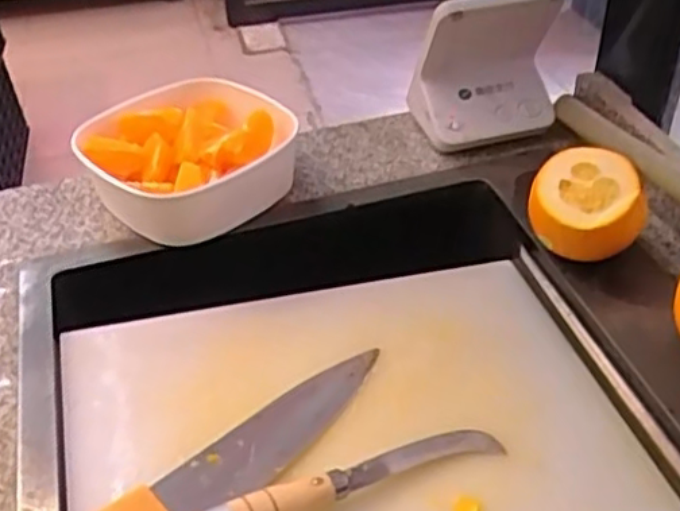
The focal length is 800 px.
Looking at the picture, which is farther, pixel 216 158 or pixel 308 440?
pixel 216 158

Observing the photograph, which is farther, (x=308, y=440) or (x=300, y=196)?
(x=300, y=196)

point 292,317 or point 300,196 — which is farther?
point 300,196

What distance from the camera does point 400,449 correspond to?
0.509 metres

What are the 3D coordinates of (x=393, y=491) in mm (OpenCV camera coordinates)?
(32, 143, 492)

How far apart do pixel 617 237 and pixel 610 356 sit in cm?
8.3

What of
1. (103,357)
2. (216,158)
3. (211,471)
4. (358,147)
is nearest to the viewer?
(211,471)

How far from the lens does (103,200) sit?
690 mm

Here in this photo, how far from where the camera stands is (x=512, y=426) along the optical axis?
54.4cm

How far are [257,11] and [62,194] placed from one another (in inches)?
83.34

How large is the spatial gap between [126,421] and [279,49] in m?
2.051

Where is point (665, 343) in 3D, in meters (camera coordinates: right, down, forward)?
(0.231, 0.062, 0.568)

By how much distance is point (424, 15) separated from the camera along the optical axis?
2.564m

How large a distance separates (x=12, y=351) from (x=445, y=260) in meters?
0.334

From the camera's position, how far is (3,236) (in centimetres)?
66.4

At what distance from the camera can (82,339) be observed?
59.3cm

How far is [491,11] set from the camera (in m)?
0.660

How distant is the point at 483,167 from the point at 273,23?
1.981 metres

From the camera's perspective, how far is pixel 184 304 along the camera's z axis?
612mm

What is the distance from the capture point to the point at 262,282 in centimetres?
62.6

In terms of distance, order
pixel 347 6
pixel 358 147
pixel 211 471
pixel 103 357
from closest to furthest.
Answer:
pixel 211 471, pixel 103 357, pixel 358 147, pixel 347 6

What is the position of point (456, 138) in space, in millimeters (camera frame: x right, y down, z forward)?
(103, -104, 708)

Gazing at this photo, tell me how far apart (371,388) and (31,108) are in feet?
8.103
